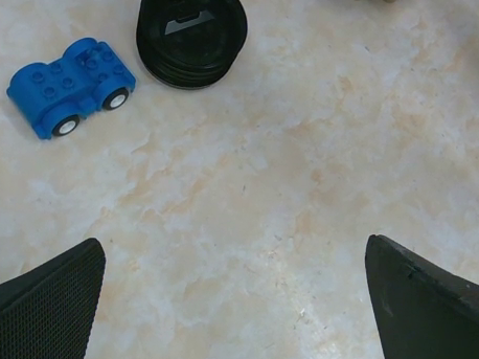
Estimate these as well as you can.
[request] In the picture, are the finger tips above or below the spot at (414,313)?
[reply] above
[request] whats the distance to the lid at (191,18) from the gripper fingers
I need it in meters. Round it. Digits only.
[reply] 0.30
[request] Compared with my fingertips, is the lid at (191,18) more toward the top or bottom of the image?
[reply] top
